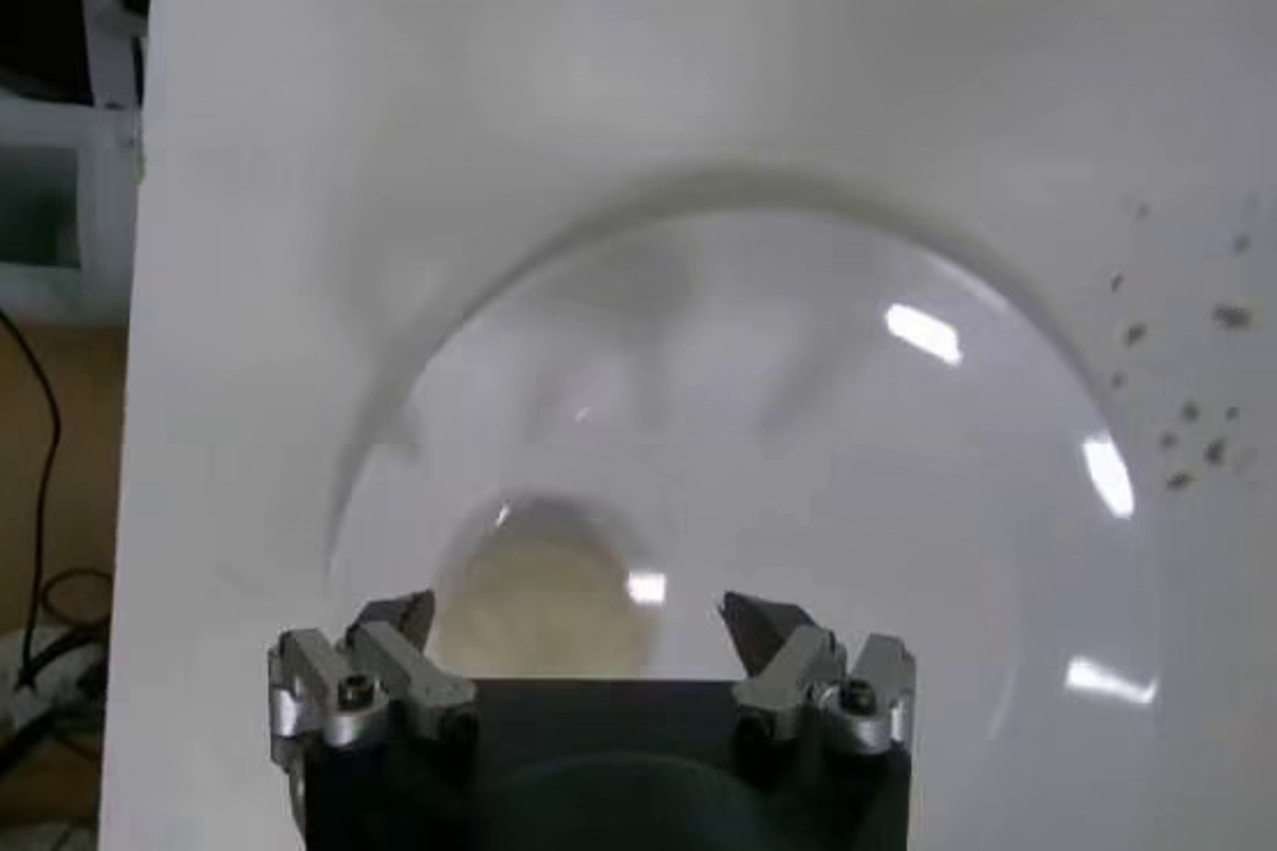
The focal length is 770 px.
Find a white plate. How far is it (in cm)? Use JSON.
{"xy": [750, 380], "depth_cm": 30.0}
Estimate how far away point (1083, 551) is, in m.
0.301
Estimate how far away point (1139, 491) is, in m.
0.318
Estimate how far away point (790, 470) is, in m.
0.304
